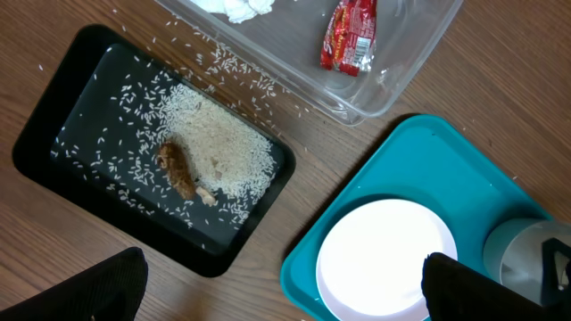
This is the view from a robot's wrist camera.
> Straight-line distance, gripper fingertips to the white plate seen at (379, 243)?
About 32.6 centimetres
> Quick one: gripper-relative move to the red wrapper, all three components?
Right by 7.0 centimetres; up by 5.6 centimetres; forward by 27.9 centimetres
> How far is it from the fingertips to the black tray seen at (76, 107)?
About 36.2 centimetres
> Compute the lateral displacement of the teal tray seen at (426, 168) from the center of the fingertips.
Right by 18.3 centimetres
